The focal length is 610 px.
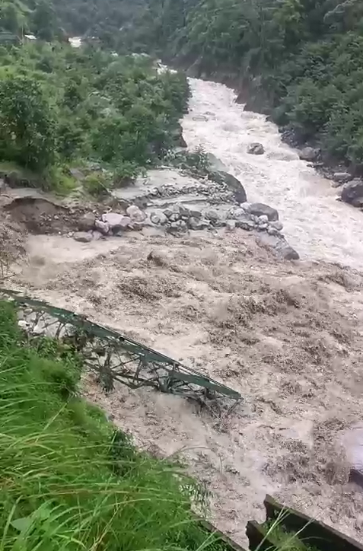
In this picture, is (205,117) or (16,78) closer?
(16,78)

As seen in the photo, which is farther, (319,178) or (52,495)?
(319,178)

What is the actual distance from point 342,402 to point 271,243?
191 inches

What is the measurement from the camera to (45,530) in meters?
1.94

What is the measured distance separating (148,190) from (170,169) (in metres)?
2.27

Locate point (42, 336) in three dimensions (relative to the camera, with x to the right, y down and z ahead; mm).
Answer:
(-1384, 612, 6082)

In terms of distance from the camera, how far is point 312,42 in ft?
79.2

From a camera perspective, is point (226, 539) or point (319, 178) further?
point (319, 178)

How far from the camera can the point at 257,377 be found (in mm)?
7559

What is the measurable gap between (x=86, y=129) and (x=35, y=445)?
13080 millimetres

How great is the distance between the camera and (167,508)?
8.16ft

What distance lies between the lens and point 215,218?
1220 centimetres

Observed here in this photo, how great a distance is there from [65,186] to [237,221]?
3492 millimetres

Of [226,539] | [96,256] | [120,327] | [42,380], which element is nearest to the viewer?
[226,539]

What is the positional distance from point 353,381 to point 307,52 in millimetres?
18513

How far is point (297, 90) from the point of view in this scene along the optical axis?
21453 millimetres

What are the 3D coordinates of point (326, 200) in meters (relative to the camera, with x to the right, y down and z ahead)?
(3.53, -1.82, 14.78)

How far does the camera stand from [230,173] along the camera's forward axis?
1570cm

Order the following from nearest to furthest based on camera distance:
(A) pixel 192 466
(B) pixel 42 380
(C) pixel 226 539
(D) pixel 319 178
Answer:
(C) pixel 226 539 → (B) pixel 42 380 → (A) pixel 192 466 → (D) pixel 319 178

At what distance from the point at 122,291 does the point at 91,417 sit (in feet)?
13.9

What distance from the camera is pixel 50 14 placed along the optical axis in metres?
30.2

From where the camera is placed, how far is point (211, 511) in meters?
5.08

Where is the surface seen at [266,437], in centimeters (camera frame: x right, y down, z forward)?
(93, 176, 662)
